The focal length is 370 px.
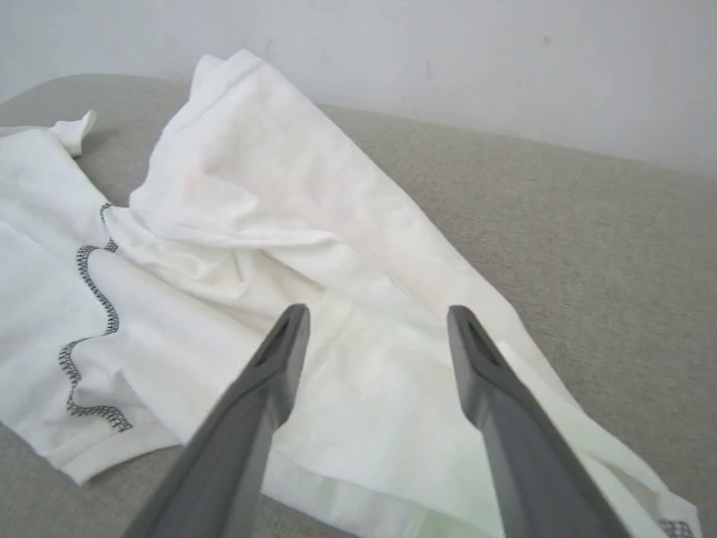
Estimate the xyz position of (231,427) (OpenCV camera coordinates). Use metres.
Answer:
(-0.024, 0.031, 0.072)

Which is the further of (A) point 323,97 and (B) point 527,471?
(A) point 323,97

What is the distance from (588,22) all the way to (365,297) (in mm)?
353

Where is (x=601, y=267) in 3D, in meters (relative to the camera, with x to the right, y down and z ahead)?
(0.152, -0.001, 0.222)

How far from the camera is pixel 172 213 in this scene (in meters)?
0.181

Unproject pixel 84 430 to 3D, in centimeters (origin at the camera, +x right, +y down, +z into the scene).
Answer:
(-13.6, 8.0, 18.7)

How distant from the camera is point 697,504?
145mm

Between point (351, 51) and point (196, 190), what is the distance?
358 mm

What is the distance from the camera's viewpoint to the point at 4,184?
305 millimetres

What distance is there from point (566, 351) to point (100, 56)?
837mm

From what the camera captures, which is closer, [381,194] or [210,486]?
[210,486]

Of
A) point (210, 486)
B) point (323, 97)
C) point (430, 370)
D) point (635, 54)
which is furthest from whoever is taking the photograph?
point (323, 97)

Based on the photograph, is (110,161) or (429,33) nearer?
(110,161)

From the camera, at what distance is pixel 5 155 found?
311 mm

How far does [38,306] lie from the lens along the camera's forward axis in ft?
0.769

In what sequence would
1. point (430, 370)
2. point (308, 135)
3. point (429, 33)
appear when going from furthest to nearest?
point (429, 33) → point (308, 135) → point (430, 370)

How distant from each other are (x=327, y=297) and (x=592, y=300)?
6.03 inches

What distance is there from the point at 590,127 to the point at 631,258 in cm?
23.7

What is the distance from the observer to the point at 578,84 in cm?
36.5

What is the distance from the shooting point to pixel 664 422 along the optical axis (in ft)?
0.543

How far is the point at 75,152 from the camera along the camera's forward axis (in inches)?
13.41

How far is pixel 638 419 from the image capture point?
6.57 inches

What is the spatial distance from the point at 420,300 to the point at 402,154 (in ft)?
0.559
